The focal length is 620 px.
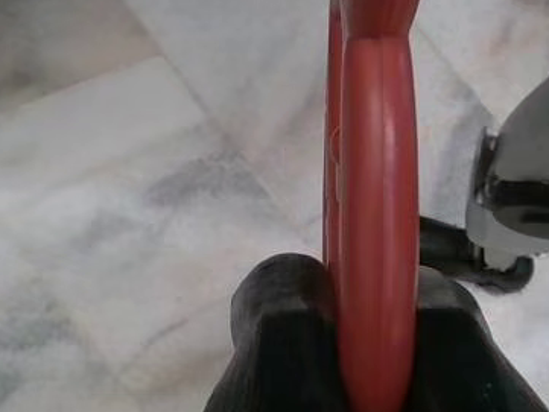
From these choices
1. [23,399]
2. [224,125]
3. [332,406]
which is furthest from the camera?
[224,125]

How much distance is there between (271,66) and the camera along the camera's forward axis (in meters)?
0.853

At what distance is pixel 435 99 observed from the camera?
0.860 metres

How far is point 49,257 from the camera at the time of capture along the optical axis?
29.62 inches

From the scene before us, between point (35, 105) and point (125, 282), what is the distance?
0.272m

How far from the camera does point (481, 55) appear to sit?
34.86 inches

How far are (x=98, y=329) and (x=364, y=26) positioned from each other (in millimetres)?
718

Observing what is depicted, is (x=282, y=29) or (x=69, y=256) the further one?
(x=282, y=29)

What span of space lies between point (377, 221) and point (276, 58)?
0.819m

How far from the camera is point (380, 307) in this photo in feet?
0.208

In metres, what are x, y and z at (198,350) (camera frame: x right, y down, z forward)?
(-0.090, 0.173, 0.730)

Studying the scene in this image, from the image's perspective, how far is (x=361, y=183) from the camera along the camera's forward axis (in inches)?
2.53

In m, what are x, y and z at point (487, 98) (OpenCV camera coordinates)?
(0.301, -0.152, 0.866)

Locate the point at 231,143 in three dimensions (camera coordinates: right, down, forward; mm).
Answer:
(-56, -80, 813)

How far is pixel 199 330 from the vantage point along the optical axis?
737mm

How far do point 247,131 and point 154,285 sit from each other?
23.4 centimetres

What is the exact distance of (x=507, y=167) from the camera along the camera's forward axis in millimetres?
412

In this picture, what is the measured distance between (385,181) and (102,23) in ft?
2.876

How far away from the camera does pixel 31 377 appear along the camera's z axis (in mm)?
709

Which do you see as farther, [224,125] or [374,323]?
[224,125]

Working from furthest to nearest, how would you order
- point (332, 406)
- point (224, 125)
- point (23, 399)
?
point (224, 125) > point (23, 399) > point (332, 406)

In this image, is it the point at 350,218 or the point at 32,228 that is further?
the point at 32,228

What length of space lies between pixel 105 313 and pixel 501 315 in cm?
49.0
